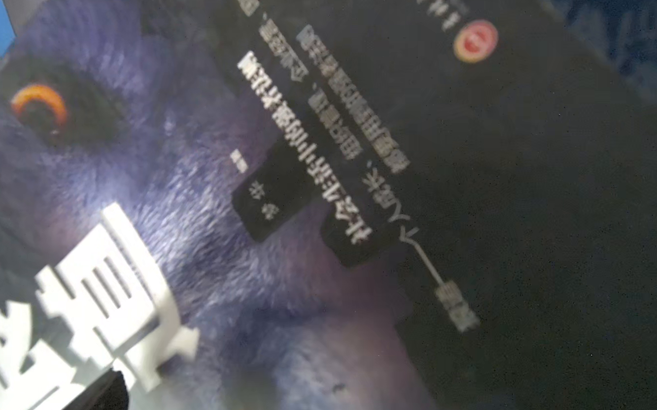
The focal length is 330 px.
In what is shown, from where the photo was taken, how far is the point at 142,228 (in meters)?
0.085

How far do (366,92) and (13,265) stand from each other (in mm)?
116

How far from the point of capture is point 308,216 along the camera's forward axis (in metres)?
0.077

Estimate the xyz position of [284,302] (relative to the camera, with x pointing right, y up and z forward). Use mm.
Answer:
(-11, -22, 80)

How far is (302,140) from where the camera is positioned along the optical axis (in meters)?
0.075

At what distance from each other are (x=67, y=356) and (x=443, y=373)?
107 mm

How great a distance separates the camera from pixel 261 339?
8.2cm

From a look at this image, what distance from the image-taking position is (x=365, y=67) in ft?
0.235

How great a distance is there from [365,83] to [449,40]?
1.7 centimetres

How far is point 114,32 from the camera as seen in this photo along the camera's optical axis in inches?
3.08

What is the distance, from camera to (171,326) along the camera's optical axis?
0.284ft

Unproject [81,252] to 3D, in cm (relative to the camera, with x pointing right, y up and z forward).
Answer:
(-7.3, -1.3, 8.8)

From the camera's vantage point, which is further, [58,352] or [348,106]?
[58,352]

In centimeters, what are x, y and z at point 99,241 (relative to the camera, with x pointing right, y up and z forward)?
(-6.6, -1.0, 8.7)

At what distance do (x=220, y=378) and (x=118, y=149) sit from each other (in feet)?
0.210

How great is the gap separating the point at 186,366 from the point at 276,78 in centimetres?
7.5

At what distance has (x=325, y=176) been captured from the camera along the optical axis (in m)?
0.075

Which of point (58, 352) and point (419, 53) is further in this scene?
point (58, 352)

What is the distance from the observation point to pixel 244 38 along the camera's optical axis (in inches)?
2.93

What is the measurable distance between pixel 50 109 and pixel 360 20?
0.086 meters
